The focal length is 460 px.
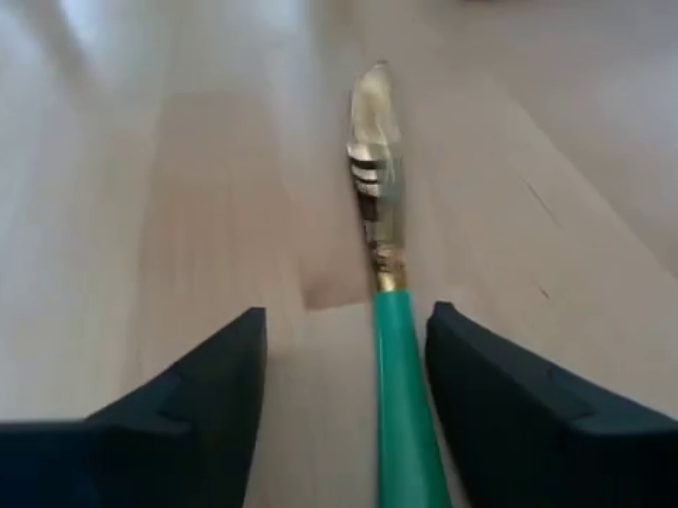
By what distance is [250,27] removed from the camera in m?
0.20

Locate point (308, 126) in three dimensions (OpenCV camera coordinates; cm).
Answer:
(-1.0, -4.3, 15.3)

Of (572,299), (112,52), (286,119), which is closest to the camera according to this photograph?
(572,299)

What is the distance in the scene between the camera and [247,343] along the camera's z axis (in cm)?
8.3

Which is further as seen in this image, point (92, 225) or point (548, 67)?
point (548, 67)

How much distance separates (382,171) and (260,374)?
2.70 inches

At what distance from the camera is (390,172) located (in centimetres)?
13.1

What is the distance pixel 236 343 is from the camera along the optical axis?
0.08 meters

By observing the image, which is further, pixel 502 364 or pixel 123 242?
pixel 123 242

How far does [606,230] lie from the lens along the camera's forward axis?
120 millimetres

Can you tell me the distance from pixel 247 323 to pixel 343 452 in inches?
1.21

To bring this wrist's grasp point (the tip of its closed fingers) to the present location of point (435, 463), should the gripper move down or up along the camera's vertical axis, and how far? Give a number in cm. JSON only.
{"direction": "down", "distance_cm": 2.0}

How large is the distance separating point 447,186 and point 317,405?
7.2 cm

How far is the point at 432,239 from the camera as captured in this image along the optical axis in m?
0.12

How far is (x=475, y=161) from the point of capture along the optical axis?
0.14m

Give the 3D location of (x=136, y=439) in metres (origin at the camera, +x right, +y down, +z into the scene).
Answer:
(-0.018, 0.017, 0.040)

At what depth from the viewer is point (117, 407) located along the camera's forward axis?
0.06 m

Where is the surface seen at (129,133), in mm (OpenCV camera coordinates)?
(-73, -42, 155)

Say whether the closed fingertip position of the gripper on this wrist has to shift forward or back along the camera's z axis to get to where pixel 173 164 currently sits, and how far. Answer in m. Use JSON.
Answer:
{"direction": "forward", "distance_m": 0.034}

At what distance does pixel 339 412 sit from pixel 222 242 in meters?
0.06

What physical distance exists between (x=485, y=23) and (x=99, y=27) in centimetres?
17.5

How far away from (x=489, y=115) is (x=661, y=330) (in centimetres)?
8.2

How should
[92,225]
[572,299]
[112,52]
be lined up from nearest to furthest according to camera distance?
[572,299] < [92,225] < [112,52]

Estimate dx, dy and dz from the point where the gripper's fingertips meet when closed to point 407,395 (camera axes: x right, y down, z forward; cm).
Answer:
(1.1, 1.0, -1.8)

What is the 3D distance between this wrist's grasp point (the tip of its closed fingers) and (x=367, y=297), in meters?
0.009

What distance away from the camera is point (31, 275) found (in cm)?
11.7

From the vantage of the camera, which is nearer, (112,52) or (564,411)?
(564,411)
